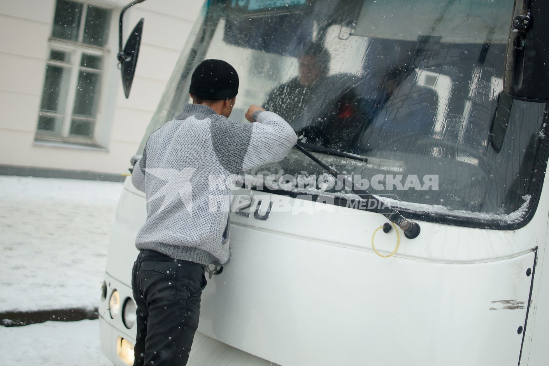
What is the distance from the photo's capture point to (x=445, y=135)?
2383mm

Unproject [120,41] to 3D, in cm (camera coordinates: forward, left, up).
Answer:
(409, 101, 93)

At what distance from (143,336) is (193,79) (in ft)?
3.78

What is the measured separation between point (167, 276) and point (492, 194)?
1.29 m

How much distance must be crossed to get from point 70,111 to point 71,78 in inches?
22.8

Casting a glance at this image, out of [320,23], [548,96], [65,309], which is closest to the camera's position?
[548,96]

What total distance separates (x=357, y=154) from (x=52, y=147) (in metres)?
8.87

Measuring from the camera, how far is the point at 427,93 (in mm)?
2458

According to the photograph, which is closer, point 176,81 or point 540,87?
point 540,87

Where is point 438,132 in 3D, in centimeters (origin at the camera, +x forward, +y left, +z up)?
(240, -64, 20)

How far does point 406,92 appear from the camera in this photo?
8.23ft

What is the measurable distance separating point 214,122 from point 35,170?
8446 mm

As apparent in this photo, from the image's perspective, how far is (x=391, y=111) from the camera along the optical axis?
2.52m

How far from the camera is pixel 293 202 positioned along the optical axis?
253 centimetres

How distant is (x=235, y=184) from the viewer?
9.03 ft

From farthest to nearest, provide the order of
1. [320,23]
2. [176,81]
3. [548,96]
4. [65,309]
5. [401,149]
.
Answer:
[65,309]
[176,81]
[320,23]
[401,149]
[548,96]

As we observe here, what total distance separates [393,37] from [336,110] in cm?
39

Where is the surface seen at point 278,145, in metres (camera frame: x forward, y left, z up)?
(2.52, -0.02, 0.15)

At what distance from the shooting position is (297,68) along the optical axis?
290cm

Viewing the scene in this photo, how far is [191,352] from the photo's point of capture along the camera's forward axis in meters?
2.78

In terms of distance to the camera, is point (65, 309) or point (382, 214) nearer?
point (382, 214)

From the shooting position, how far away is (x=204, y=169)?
2.55 m
